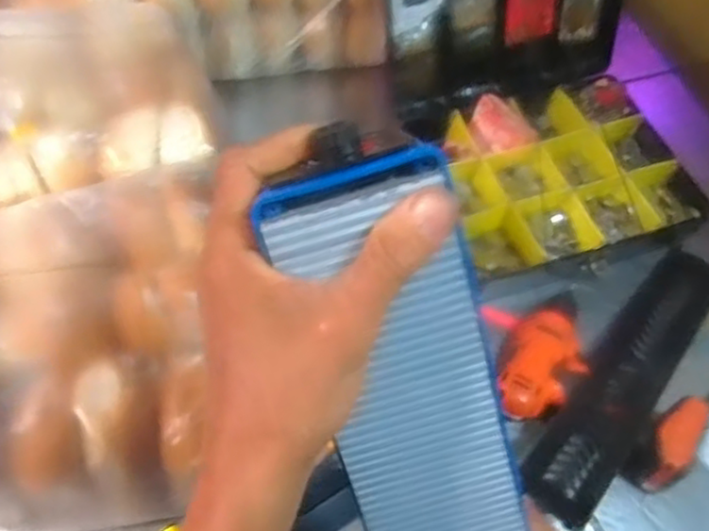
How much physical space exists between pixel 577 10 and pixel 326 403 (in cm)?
73.4

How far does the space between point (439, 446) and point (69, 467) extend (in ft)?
0.993

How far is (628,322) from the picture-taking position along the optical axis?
69.6 cm

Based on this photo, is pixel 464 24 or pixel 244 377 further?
pixel 464 24

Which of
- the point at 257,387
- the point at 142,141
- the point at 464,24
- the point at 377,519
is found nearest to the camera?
the point at 257,387

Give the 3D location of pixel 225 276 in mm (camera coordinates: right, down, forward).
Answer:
(-49, 4, 253)

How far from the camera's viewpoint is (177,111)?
62.9cm

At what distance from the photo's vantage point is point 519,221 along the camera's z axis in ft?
2.395

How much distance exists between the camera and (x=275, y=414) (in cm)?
23.7

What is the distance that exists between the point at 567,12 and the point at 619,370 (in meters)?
0.429

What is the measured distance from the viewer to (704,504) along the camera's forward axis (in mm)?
636

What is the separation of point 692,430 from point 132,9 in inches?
26.37

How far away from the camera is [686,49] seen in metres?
1.093

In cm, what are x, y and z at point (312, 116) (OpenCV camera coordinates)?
(-5.8, -20.3, 93.1)

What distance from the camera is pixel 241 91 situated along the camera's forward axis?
2.932ft

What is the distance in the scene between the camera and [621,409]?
0.646 metres

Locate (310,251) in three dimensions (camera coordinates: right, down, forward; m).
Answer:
(-0.017, -0.005, 0.254)

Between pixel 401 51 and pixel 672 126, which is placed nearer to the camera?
pixel 401 51

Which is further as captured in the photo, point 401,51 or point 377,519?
point 401,51

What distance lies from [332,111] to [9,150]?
451 mm

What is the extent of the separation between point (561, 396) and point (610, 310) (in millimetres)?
153

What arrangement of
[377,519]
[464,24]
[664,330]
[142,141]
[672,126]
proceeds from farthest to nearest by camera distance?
[672,126] → [464,24] → [664,330] → [142,141] → [377,519]

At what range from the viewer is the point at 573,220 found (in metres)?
0.758
